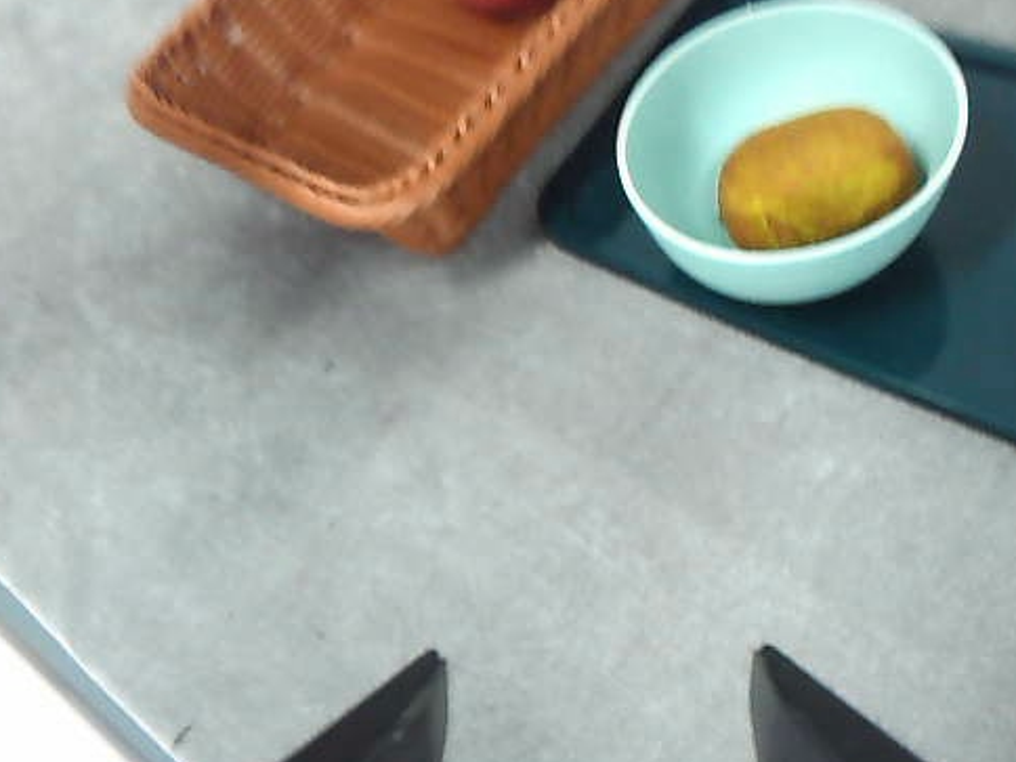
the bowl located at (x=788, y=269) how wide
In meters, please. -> 0.122 meters
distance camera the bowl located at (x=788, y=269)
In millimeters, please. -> 319 millimeters
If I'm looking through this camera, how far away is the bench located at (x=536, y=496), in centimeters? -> 35.7 centimeters
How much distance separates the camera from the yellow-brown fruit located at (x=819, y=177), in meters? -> 0.335 meters
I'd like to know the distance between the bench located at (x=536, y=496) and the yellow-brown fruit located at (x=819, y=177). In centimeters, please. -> 15.4 centimeters
